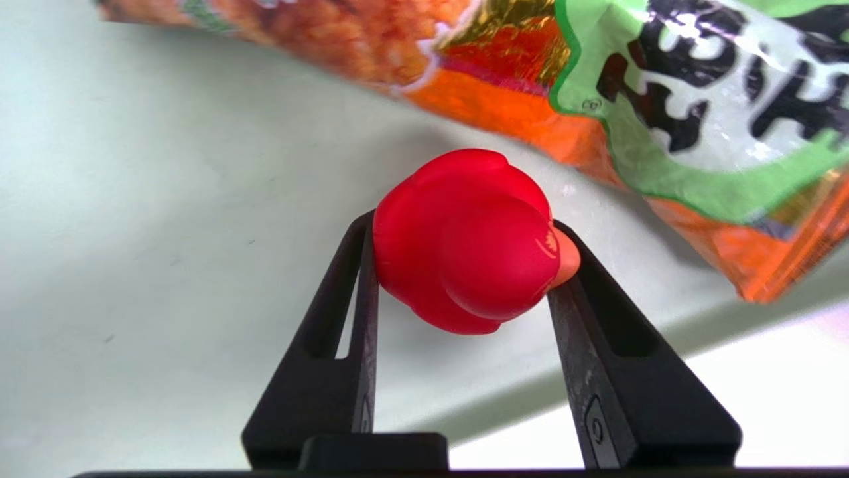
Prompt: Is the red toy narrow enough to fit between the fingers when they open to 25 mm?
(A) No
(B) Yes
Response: (A)

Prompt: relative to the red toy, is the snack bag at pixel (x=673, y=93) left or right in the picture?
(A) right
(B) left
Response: (A)

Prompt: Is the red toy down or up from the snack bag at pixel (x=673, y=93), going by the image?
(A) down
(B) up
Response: (A)

